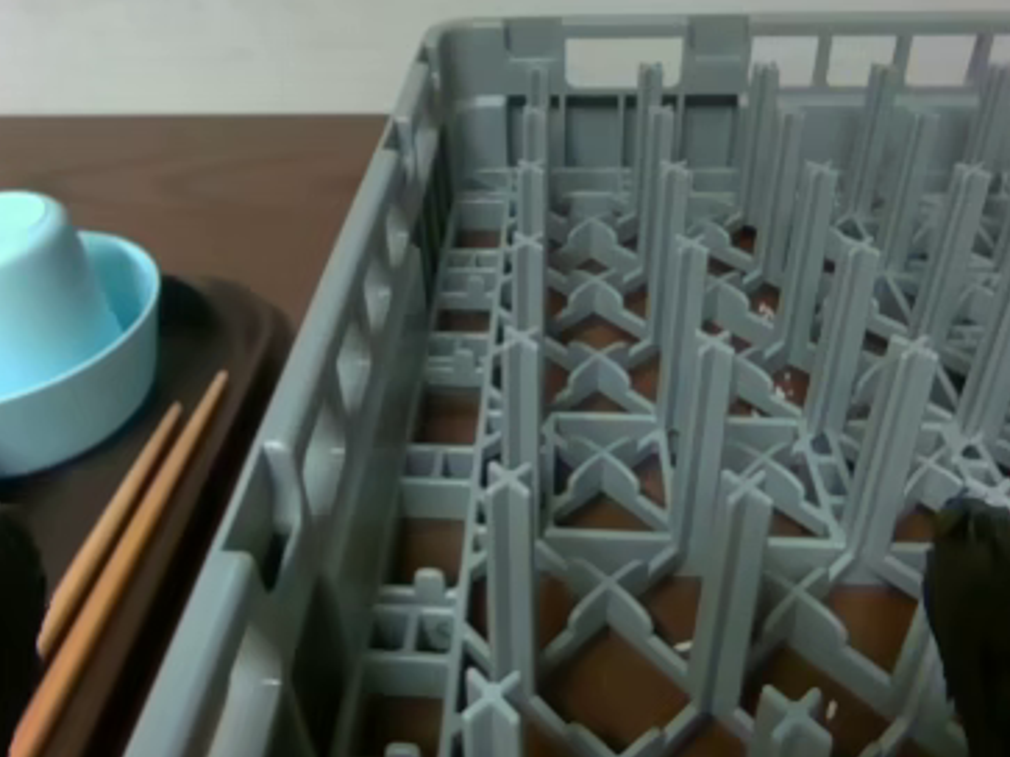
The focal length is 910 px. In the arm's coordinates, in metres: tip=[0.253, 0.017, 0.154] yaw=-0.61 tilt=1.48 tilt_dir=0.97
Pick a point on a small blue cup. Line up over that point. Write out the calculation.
Small blue cup: pixel (1, 274)
Going straight down, the gripper lands: below the image
Gap right in the image: about -0.164 m
Gap up in the image: about 0.196 m
Image right, in the arm's axes = (cos(yaw), sin(yaw)) = (cos(-0.61), sin(-0.61)) = (0.820, -0.573)
Image up, in the arm's axes = (-sin(yaw), cos(yaw)) = (0.573, 0.820)
Move = gap right * image right + gap up * image up = -0.164 * (0.820, -0.573) + 0.196 * (0.573, 0.820) = (-0.022, 0.255) m
New position = tip + move = (0.253, 0.017) + (-0.022, 0.255) = (0.231, 0.272) m
Length of the move = sqrt((-0.022)^2 + 0.255^2) = 0.256 m
Lined up already (within 0.02 m)? 0.256 >= 0.02, so no
